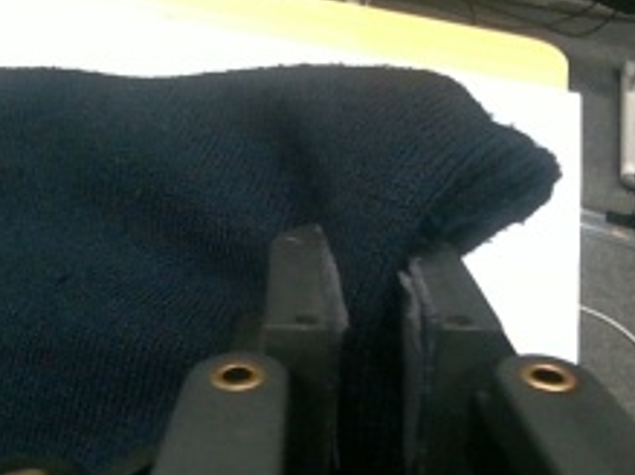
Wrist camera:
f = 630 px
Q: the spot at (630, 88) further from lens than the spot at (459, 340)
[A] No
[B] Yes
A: B
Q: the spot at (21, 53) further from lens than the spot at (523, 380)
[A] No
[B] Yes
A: B
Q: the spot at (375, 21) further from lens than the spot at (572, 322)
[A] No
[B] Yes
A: B
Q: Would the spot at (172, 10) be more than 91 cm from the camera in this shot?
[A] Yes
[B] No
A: B
